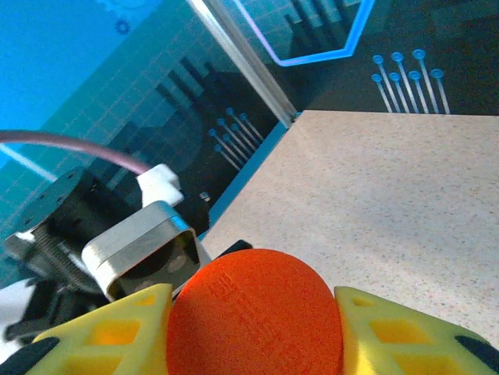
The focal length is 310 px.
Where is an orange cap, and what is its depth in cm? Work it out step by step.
Pixel: (257, 312)
Edge pixels: (171, 312), (338, 312)
Size in pixels = 338 - 171 = 167 px
Actual size ~ 4.4 cm
Depth = focal length * actual size / size in pixels = 310 * 4.4 / 167 = 8.2 cm
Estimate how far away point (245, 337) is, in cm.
7.5
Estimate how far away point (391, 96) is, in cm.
57.8
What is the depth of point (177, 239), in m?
0.13
